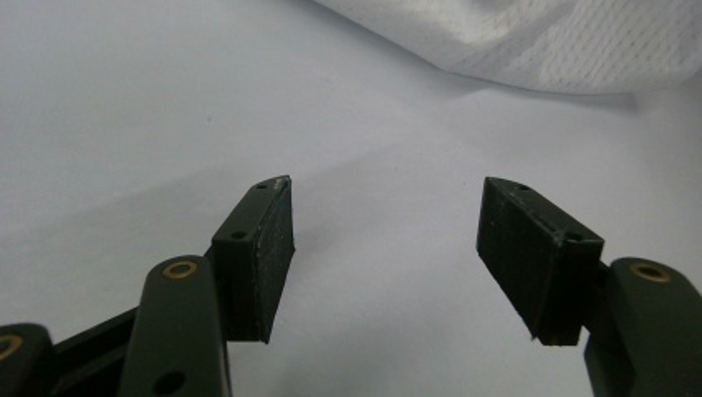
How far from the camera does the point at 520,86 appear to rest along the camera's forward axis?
0.20 m

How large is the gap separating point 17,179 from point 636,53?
29.3 cm

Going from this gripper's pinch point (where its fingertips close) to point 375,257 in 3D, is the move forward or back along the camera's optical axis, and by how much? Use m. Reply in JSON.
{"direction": "forward", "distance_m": 0.032}

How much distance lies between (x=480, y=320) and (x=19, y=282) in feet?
0.53

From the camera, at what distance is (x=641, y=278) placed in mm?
65

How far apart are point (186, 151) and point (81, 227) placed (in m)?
0.04

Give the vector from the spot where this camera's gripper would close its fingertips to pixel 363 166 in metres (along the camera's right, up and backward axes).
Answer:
(-0.005, 0.016, -0.046)

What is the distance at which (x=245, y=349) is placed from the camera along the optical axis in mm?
119

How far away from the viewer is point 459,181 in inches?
6.76

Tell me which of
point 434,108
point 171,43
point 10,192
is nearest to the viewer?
point 10,192

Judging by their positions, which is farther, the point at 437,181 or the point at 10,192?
the point at 437,181

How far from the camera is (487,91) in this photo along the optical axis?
0.657 feet

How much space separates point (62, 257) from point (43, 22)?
93 millimetres

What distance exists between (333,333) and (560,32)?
0.20 metres

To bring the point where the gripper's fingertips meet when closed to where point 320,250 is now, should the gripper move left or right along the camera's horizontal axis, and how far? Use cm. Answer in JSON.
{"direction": "left", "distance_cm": 2.2}

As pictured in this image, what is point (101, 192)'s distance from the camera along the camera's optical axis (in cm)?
12.2

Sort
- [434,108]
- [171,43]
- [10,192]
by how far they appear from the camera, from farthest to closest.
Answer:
[434,108] > [171,43] > [10,192]

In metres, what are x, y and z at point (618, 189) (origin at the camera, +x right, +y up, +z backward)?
(0.155, 0.005, -0.207)

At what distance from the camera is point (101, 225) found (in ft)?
0.39

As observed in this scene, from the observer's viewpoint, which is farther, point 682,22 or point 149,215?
point 682,22

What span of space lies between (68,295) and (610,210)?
0.817ft

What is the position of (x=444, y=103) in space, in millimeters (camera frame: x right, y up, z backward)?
(49, 50, -187)

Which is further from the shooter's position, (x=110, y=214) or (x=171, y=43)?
(x=171, y=43)

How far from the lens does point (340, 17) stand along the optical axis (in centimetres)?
18.6

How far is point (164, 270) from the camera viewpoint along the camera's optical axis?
69 millimetres

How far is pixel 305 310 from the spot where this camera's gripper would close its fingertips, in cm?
4.9

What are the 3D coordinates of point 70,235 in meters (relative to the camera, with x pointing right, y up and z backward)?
(-0.090, -0.012, -0.115)
